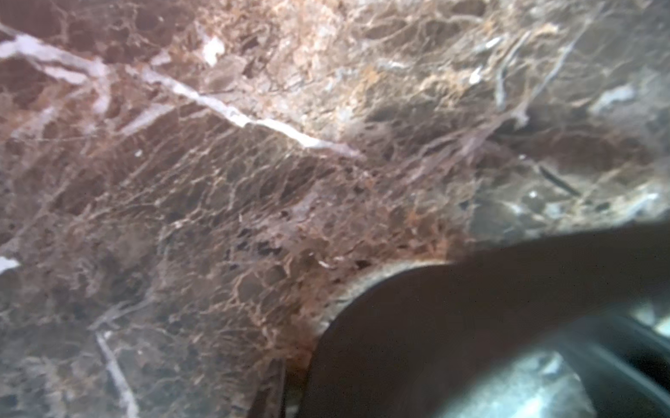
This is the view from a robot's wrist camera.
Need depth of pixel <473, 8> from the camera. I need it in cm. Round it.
10 cm
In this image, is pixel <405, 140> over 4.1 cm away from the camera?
Yes
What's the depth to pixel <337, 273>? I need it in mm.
95 mm
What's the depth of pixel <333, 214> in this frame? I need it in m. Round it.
0.10 m
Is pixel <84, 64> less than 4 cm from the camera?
No
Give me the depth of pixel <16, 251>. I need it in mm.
84 mm
